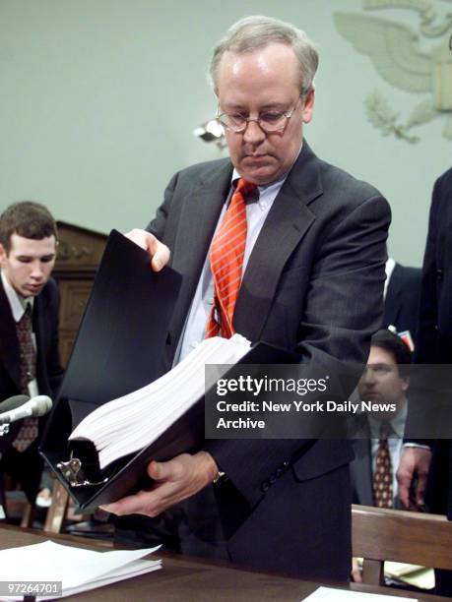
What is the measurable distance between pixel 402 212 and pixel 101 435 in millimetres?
5349

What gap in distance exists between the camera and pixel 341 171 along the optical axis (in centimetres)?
167

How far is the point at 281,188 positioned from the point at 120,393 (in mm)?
504

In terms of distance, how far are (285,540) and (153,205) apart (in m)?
5.74

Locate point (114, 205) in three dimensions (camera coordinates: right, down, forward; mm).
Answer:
(-918, -792, 7176)

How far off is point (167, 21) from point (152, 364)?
6.13 m

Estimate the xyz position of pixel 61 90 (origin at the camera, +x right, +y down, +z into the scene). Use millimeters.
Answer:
(-1401, -1791, 7406)

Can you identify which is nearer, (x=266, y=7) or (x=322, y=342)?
(x=322, y=342)

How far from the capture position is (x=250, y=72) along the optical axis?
148cm

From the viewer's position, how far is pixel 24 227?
12.4 feet

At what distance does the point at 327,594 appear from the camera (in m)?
1.12

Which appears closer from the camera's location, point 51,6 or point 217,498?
point 217,498

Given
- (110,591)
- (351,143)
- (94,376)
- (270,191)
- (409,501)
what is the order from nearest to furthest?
(110,591)
(94,376)
(270,191)
(409,501)
(351,143)

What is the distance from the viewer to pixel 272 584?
1168mm

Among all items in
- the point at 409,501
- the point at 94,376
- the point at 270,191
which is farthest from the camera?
the point at 409,501

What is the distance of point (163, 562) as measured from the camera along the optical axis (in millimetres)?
1273

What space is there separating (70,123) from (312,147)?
2.18 meters

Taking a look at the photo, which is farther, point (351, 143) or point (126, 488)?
point (351, 143)

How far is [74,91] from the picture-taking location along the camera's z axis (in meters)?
7.37

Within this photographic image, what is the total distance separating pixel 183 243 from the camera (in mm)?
1638

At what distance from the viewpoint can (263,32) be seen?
1519 millimetres

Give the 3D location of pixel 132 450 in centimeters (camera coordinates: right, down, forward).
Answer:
(-12, 19, 108)

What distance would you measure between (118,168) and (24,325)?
145 inches
